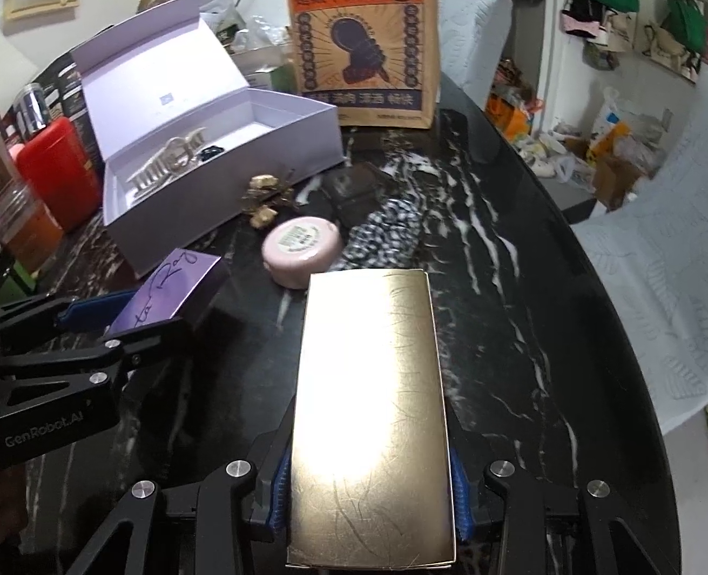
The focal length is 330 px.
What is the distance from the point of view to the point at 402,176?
0.28 m

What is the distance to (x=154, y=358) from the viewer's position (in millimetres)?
129

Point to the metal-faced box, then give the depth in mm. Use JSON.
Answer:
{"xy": [371, 416], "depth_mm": 90}

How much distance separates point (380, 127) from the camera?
36.2 cm

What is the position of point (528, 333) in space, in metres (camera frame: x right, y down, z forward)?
(0.097, 0.024, 0.166)

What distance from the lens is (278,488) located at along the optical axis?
0.230 ft

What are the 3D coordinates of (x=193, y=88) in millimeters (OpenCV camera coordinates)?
(-227, -284, 369)

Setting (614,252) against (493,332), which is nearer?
(493,332)

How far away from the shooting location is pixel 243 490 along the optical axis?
0.07 meters

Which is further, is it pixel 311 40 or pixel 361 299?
pixel 311 40

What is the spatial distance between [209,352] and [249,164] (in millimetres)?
157

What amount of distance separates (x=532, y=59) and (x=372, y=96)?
201.9cm

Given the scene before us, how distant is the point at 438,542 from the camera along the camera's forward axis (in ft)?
0.21

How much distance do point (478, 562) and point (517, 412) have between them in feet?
0.24

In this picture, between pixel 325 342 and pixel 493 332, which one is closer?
pixel 325 342

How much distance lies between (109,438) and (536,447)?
0.24m

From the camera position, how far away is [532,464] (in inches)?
4.75

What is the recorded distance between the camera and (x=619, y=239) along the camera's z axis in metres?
0.53
